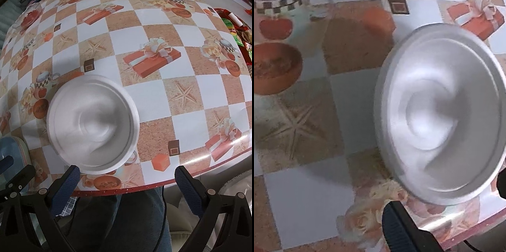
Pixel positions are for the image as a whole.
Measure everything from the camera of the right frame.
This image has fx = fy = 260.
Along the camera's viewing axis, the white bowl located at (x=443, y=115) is 23.4 centimeters out.
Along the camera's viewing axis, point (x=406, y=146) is 21.6 centimeters out.
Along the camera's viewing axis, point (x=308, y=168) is 19.1 centimeters out.
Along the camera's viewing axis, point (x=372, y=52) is 21.6 centimeters out.
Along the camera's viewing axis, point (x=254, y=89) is 17.6 centimeters out.
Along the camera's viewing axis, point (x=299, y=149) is 18.9 centimeters out.
